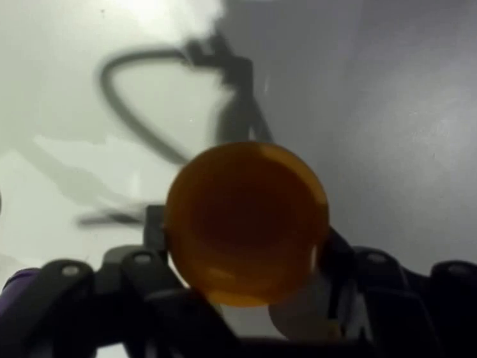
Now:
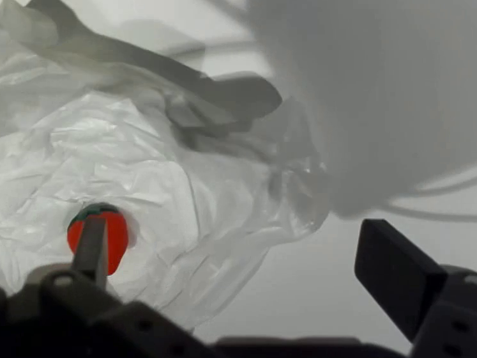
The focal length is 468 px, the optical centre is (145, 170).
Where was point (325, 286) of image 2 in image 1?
out of view
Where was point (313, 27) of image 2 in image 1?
out of view
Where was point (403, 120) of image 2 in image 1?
out of view
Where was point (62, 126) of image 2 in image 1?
out of view
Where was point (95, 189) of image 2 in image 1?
out of view
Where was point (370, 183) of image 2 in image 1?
out of view
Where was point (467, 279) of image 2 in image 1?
on the gripper
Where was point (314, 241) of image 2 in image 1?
out of view
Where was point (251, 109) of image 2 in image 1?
out of view
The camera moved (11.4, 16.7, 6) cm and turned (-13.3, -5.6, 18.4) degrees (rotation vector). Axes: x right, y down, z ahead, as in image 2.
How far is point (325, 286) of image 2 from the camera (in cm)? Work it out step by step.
Match in image 1: out of view, so can't triangulate
Estimated depth ≈ 39.2 cm
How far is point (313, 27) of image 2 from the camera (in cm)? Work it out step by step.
Match in image 1: out of view, so can't triangulate
Estimated depth ≈ 26.7 cm
